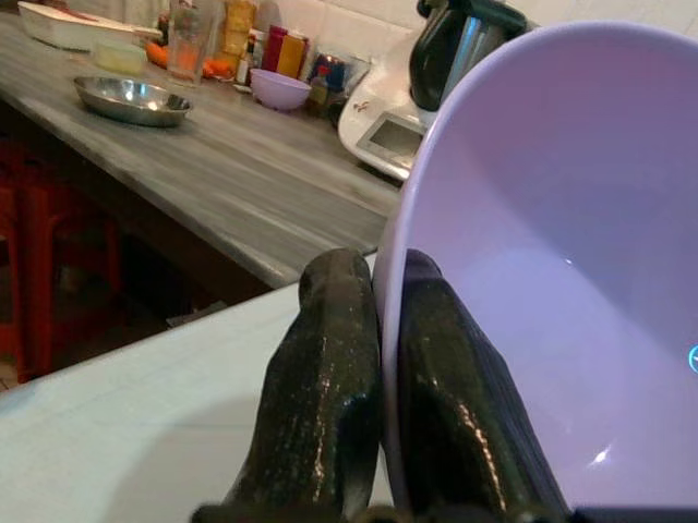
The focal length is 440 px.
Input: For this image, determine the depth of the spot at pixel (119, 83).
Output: 67 centimetres
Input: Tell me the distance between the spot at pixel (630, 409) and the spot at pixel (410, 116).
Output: 69 centimetres
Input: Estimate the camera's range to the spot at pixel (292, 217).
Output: 48 centimetres
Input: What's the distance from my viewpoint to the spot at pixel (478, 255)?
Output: 12 centimetres
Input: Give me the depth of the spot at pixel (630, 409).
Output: 14 centimetres
